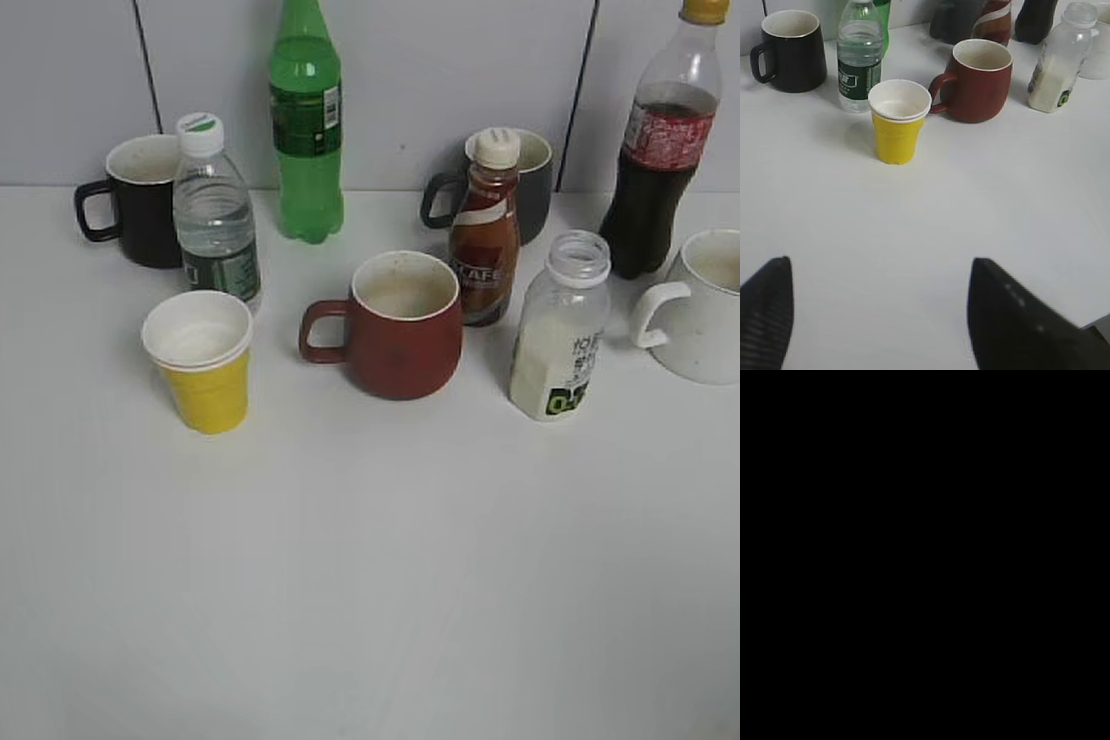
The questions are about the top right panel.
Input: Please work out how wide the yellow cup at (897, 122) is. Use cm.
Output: 5.8 cm
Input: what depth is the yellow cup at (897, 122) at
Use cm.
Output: 43.4 cm
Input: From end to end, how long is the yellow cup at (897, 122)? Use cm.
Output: 9.8 cm
